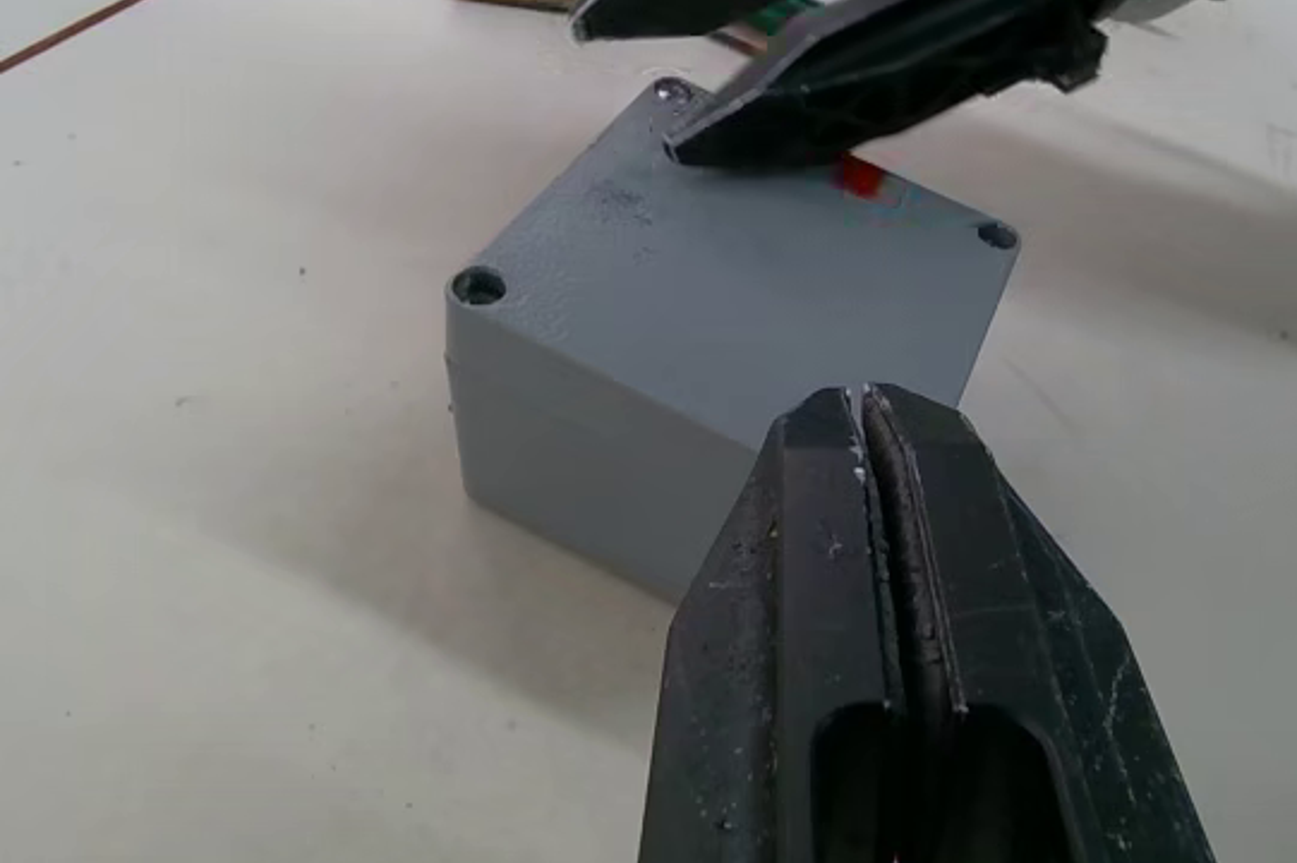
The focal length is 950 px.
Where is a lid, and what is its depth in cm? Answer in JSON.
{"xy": [722, 262], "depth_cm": 14.6}
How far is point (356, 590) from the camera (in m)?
0.162
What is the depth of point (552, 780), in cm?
14.9
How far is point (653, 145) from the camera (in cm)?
16.4
